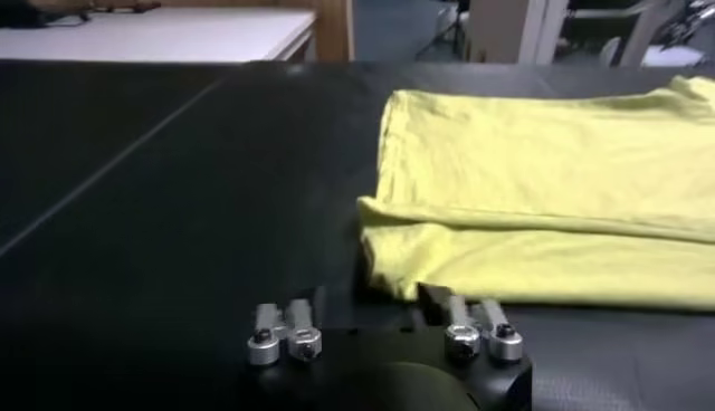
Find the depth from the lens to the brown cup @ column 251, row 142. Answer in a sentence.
I'd need a view that shows the brown cup, and this one doesn't.
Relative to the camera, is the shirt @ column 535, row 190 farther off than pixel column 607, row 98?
no
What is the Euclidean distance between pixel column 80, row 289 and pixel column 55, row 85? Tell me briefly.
Estimated: 537 millimeters.
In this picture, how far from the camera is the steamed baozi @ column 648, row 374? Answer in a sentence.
I don't see any steamed baozi in this image.
